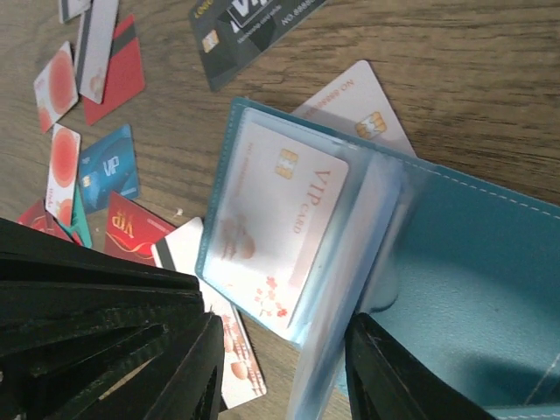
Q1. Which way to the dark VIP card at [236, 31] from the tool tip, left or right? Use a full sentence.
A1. Compared with the jaws, the dark VIP card at [236, 31] is off to the left.

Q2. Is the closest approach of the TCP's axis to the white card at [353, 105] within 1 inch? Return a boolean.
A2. false

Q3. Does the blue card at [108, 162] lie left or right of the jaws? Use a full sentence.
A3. To grasp the blue card at [108, 162], the jaws have to slide left.

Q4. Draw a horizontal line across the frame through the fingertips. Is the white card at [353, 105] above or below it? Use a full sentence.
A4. The white card at [353, 105] appears above the fingertips in the frame.

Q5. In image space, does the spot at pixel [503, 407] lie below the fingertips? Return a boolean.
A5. True.

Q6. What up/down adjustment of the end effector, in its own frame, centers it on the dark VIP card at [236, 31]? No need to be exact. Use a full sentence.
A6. Relative to where the jaws point in the wrist view, the dark VIP card at [236, 31] is 3 inches up.

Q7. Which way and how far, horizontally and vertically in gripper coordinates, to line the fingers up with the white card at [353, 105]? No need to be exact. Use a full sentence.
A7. To center the white card at [353, 105] on the tool axis, the gripper moves 1 inch right and 2 inches up.

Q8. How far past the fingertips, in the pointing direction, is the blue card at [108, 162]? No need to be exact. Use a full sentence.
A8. The axial distance from the jaws to the blue card at [108, 162] is 7 inches.

